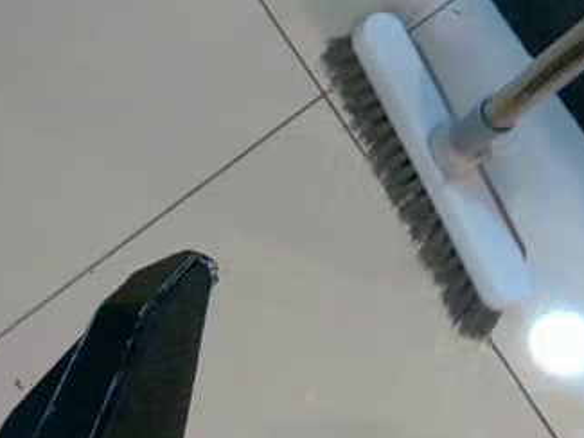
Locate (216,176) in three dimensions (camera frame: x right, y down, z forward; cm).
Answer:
(-7.2, -4.2, 72.3)

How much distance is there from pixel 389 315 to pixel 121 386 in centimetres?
59.8

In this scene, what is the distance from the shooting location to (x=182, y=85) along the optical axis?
73.8 centimetres

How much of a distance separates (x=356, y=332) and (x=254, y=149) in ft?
0.653

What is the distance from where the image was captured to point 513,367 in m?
0.638

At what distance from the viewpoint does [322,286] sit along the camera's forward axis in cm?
68.5

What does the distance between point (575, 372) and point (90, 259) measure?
0.483 m

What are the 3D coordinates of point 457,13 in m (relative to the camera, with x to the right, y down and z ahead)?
(0.150, -0.187, 0.645)

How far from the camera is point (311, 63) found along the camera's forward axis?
692mm

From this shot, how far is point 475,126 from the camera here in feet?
1.730

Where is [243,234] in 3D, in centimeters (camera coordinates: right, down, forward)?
(-4.5, 1.4, 71.2)

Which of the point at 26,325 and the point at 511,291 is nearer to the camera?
the point at 511,291

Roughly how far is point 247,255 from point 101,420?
63.4cm

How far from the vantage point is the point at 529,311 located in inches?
24.92

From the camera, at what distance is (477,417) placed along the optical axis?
2.126 feet

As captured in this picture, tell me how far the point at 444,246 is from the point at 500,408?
15.2 cm

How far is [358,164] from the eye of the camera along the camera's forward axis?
2.211 feet

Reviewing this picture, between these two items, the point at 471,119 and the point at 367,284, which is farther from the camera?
the point at 367,284

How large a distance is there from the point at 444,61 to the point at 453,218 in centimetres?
14.4

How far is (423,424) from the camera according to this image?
0.661m
